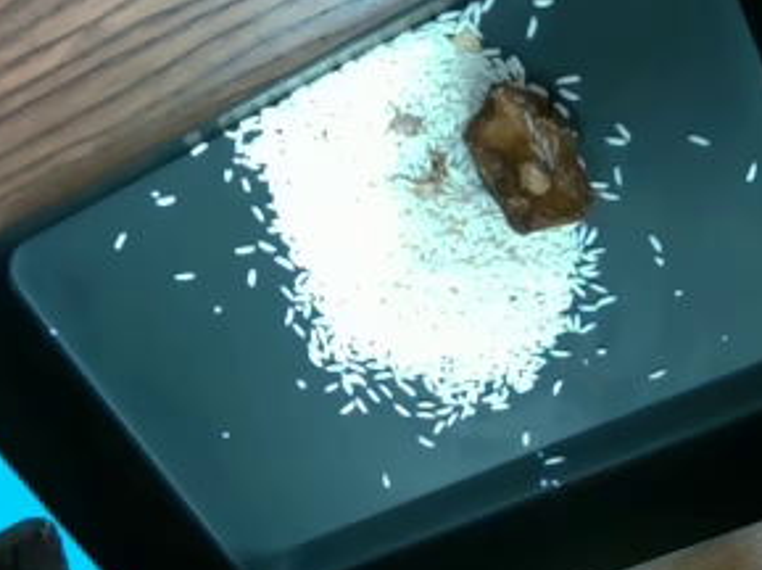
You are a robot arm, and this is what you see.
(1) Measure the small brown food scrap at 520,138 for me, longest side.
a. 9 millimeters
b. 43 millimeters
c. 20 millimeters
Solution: b.
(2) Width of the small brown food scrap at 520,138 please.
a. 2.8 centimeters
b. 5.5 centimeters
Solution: a.
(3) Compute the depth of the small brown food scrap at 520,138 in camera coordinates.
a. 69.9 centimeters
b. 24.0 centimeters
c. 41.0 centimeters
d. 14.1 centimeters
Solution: b.
